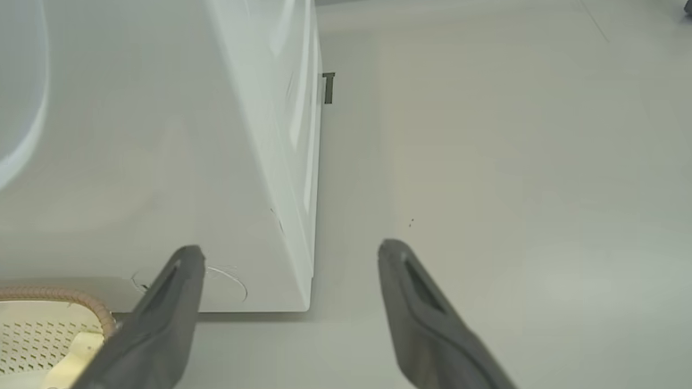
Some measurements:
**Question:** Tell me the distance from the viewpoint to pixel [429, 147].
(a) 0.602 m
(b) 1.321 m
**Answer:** a

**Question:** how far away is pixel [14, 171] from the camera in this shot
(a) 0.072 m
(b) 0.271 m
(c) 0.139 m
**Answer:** b

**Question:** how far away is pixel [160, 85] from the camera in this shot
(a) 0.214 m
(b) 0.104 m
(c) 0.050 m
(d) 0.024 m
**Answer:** a

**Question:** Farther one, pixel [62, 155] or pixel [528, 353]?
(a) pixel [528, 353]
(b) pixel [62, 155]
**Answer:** a

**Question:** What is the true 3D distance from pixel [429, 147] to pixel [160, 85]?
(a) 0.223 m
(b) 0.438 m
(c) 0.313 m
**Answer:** b

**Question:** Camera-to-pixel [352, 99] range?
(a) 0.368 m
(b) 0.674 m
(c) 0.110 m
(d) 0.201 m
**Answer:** b

